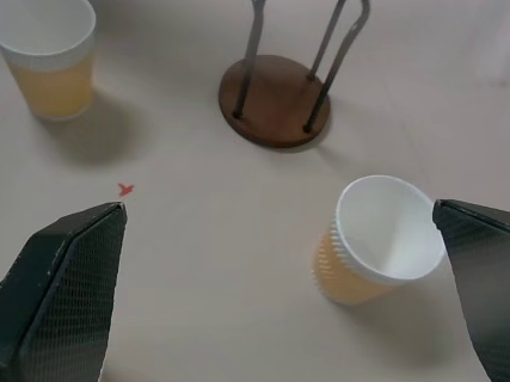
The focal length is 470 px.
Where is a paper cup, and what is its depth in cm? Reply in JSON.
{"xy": [42, 24], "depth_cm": 35.6}
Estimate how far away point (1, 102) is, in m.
0.380
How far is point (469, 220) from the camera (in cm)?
9.1
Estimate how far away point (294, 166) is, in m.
0.398
